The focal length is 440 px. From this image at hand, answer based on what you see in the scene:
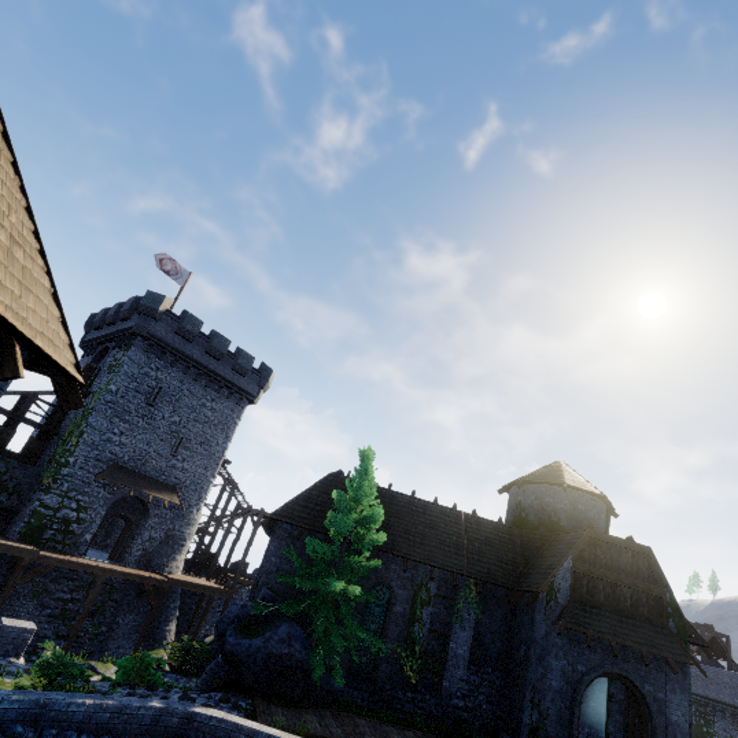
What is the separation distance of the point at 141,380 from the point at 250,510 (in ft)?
53.3

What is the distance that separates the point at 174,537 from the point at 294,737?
24703 millimetres

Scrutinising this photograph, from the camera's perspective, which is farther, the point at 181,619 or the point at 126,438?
the point at 181,619

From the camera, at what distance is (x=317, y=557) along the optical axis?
59.1ft

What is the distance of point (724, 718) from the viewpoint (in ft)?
116

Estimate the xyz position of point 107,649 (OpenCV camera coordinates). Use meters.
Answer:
(-15.83, 17.16, 27.00)

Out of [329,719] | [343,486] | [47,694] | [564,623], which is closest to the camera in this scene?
[47,694]

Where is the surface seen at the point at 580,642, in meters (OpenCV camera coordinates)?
(8.68, 11.21, 16.99)

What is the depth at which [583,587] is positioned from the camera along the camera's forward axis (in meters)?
18.0

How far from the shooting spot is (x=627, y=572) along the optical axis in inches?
726

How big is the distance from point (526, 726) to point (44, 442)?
31119 mm

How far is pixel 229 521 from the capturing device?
3820 centimetres

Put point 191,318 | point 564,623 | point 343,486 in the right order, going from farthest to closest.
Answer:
point 191,318
point 343,486
point 564,623

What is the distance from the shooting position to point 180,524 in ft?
105

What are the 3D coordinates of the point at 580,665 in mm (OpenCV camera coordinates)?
(8516, 11930, 16620)

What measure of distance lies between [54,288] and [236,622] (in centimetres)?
1353

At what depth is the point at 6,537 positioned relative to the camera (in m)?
25.6

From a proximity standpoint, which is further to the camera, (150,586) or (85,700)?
(150,586)

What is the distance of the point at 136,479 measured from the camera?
2988 centimetres

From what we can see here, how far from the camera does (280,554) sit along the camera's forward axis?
19873mm

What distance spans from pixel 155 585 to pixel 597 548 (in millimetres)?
26390

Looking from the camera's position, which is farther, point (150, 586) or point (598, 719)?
point (150, 586)

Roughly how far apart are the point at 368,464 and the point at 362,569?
4333 millimetres
